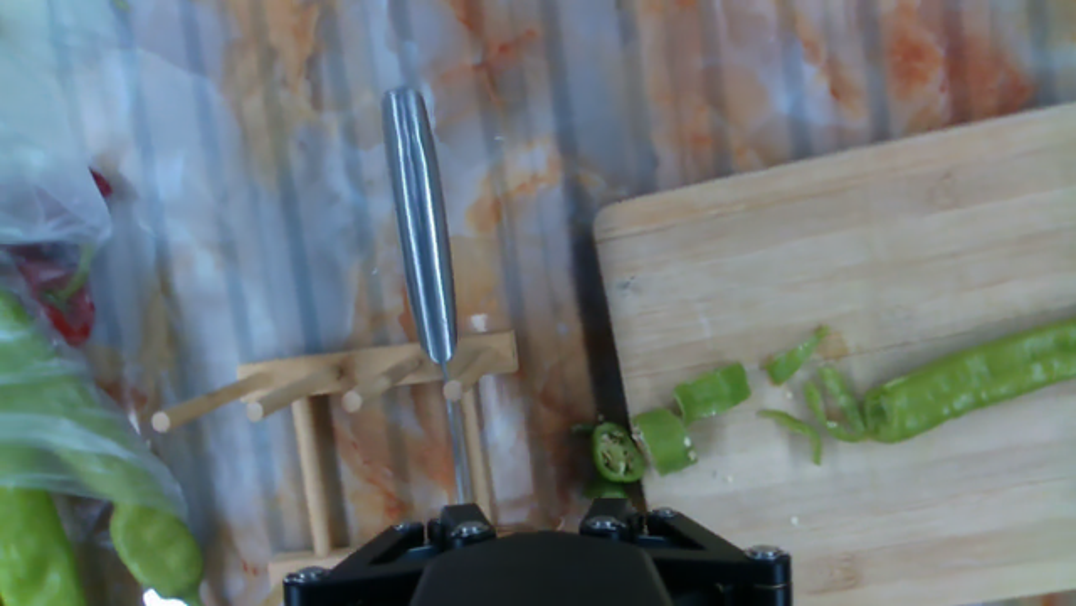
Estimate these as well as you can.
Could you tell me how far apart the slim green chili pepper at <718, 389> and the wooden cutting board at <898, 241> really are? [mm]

115

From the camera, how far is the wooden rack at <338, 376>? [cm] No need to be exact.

42

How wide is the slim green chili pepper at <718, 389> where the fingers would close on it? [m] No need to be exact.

0.02

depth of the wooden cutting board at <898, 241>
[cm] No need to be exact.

38

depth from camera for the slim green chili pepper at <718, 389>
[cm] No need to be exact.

38

